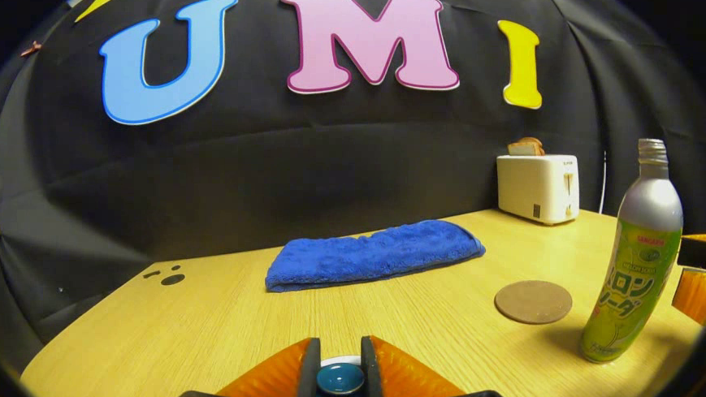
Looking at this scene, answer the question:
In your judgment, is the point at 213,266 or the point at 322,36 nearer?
the point at 322,36

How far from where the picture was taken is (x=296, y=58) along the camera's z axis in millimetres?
429

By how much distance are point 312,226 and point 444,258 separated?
0.938 feet

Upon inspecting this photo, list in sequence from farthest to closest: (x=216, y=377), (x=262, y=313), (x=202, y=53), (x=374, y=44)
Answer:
(x=374, y=44)
(x=202, y=53)
(x=262, y=313)
(x=216, y=377)

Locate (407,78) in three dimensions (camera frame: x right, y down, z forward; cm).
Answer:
(11.6, -29.0, 48.4)

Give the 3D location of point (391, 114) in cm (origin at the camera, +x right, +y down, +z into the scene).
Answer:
(8.1, -19.9, 50.4)

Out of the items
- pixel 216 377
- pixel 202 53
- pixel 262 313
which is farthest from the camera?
pixel 202 53

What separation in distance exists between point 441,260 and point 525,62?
70.4cm

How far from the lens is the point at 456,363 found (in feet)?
0.544

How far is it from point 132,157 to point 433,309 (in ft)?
2.007

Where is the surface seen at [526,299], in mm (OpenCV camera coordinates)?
(207, 128, 230)

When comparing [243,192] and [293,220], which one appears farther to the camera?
[293,220]

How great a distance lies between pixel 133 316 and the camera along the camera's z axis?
251mm

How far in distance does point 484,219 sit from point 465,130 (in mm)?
251

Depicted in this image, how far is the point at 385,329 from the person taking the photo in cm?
23.6

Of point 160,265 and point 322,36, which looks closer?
point 322,36

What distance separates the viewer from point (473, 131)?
0.558 m

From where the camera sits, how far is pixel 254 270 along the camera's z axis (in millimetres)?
431

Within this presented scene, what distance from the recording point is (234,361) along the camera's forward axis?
0.613 feet

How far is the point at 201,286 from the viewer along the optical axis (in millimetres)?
368

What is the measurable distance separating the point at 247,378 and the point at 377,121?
509 millimetres

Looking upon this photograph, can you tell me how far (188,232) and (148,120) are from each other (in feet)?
0.943

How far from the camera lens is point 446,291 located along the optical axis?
296mm
